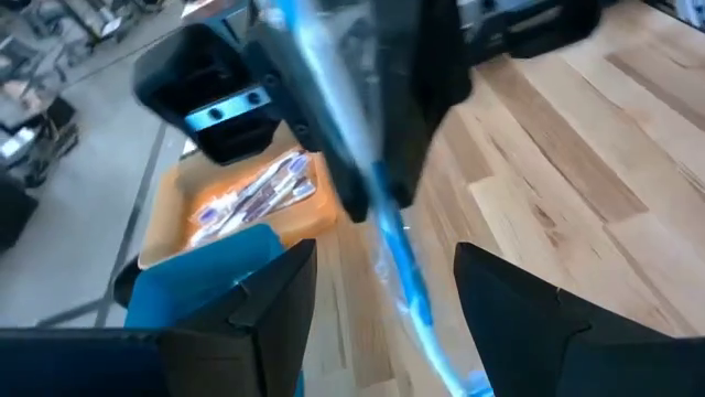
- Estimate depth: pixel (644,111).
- ~38.3 cm
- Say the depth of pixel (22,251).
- ~254.0 cm
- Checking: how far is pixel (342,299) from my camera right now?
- ~38.6 cm
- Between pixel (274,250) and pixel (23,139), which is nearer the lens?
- Pixel (274,250)
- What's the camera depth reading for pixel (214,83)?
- ~16.1 cm
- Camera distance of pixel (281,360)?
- ~7.3 cm
